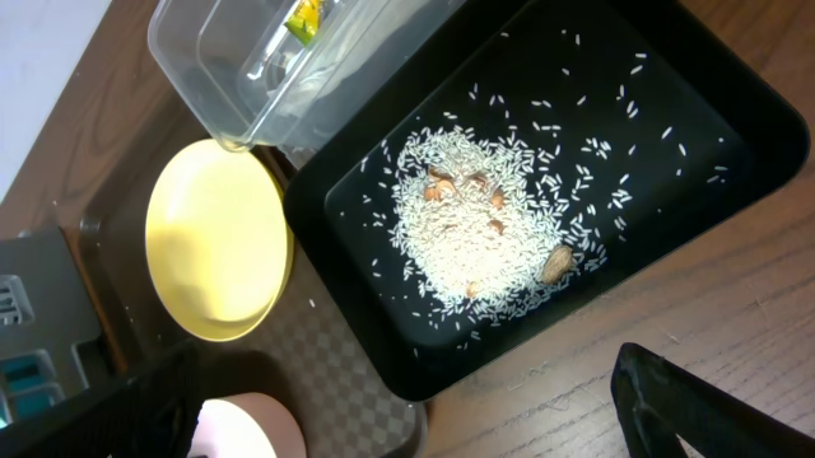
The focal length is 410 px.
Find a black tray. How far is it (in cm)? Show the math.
Location: (697, 90)
Endpoints: (323, 275), (715, 38)
Apparent size = √((715 − 323)² + (275 − 38)²) = 458 px
Actual size ≈ 27.8 cm
Distance from the camera = focal length × actual size / apparent size = 410 × 27.8 / 458 = 24.9 cm
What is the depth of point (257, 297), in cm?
38.1
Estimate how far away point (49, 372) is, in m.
0.435
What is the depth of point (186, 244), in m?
0.420
